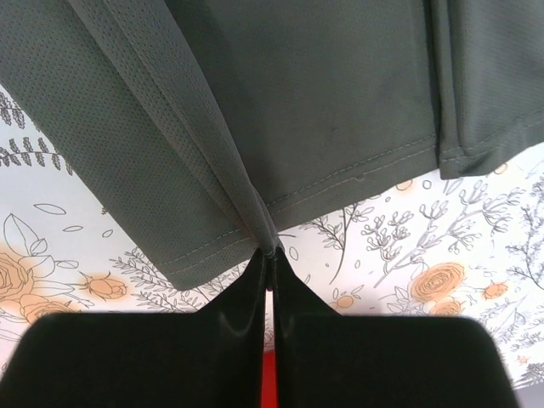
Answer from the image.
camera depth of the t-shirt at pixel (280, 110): 0.138 m.
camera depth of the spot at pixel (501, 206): 0.193 m.
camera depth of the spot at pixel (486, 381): 0.029 m.
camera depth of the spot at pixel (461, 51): 0.130 m.
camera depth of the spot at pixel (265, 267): 0.113 m.
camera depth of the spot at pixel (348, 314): 0.228 m.
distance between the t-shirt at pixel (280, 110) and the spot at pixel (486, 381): 0.123 m.
